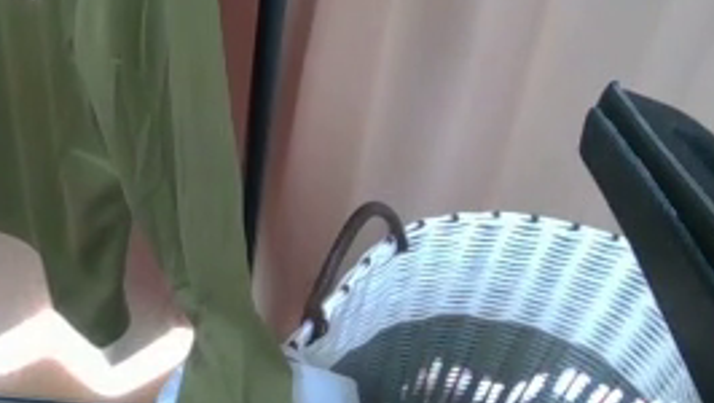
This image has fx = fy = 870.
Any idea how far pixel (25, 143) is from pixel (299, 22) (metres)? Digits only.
0.29
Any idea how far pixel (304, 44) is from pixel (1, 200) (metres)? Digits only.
0.33
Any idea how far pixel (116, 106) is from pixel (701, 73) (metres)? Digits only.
0.72
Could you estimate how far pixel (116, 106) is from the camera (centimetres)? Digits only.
50
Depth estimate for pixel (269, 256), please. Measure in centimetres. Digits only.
104
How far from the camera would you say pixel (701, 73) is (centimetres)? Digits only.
101
